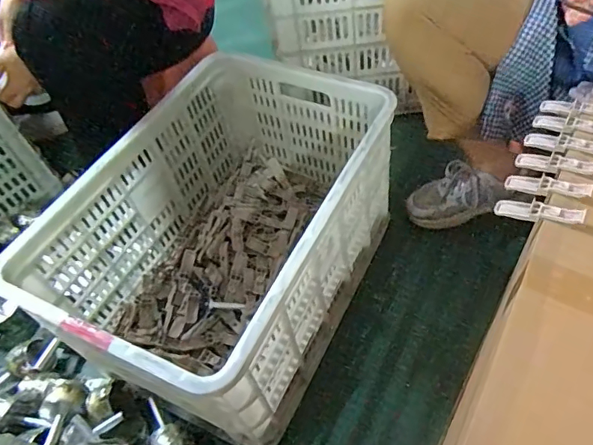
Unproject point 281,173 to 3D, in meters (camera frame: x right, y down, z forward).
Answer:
(-0.029, -0.106, 1.054)

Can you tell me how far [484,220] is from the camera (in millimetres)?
937

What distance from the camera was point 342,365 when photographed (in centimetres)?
82.8

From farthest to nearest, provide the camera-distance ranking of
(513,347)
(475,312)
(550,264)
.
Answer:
(475,312) > (550,264) > (513,347)

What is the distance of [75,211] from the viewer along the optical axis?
0.73 m

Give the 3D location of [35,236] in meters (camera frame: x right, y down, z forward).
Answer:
(-0.349, 0.019, 0.695)

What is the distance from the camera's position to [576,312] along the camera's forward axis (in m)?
0.46

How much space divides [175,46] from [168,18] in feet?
0.34

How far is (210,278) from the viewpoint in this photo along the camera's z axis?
0.91 metres

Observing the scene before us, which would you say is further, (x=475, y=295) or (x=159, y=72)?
(x=159, y=72)

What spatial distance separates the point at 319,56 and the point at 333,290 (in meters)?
0.55

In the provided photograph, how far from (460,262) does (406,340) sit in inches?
7.36

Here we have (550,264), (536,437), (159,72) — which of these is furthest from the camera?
(159,72)

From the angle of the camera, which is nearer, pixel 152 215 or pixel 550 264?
pixel 550 264

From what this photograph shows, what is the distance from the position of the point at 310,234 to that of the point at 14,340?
677 millimetres

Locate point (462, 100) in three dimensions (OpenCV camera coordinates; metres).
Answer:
(0.292, -0.215, 0.825)

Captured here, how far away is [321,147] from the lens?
96.9cm

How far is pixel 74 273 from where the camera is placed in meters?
0.78

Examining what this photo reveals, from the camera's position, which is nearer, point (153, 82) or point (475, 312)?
point (475, 312)

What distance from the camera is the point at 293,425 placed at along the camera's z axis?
0.78 metres

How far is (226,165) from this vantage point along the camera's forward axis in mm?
1038

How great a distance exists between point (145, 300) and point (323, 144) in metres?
0.44

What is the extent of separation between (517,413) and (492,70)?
59.1cm
